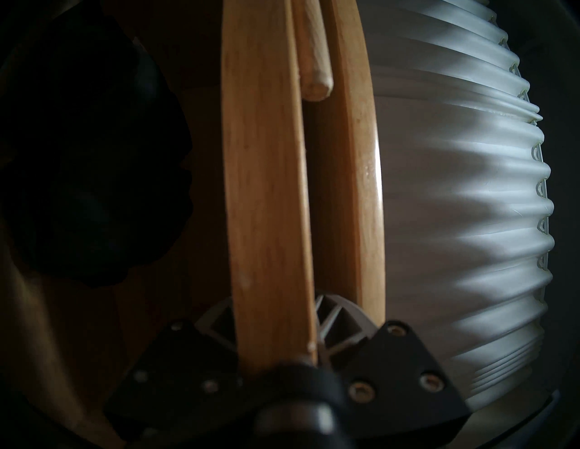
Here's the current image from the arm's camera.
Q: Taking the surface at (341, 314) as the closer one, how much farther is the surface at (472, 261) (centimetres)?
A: 96.0 cm
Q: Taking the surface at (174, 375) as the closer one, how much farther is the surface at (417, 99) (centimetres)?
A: 90.9 cm
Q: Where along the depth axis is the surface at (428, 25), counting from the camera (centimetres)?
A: 94.3 cm
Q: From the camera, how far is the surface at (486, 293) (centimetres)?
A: 105.2 cm
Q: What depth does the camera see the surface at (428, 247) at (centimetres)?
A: 101.4 cm
